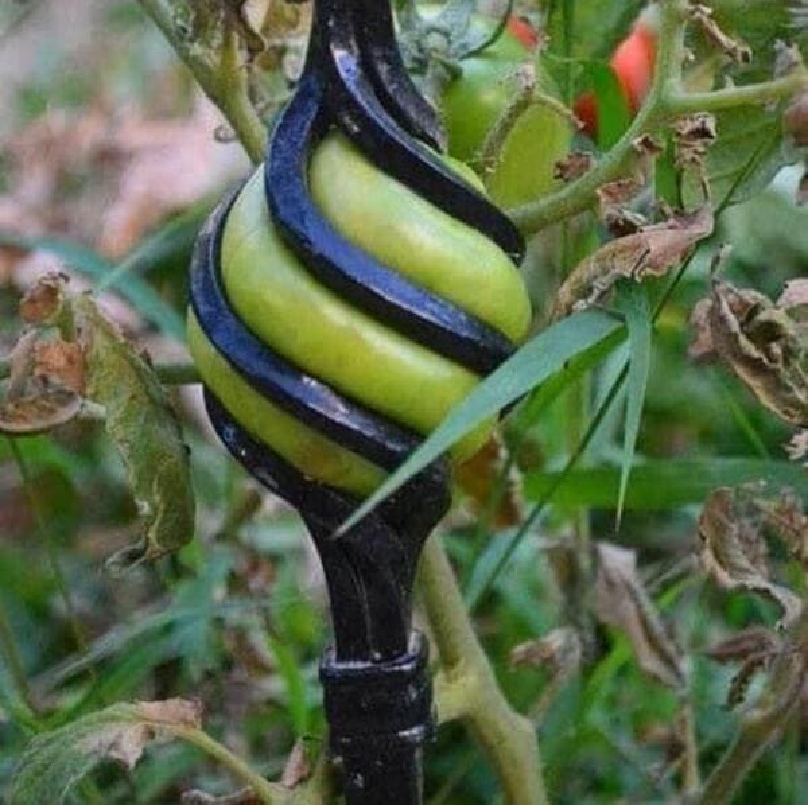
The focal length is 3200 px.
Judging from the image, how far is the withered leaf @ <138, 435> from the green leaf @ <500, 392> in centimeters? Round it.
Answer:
Roughly 8 cm.
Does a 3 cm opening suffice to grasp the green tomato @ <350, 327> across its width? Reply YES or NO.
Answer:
NO.
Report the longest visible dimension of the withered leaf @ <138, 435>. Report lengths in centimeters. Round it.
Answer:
5 cm end to end.
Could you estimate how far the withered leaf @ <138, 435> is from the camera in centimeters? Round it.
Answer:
Somewhere near 56 cm.
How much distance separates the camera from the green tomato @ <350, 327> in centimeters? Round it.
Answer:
That's 51 cm.
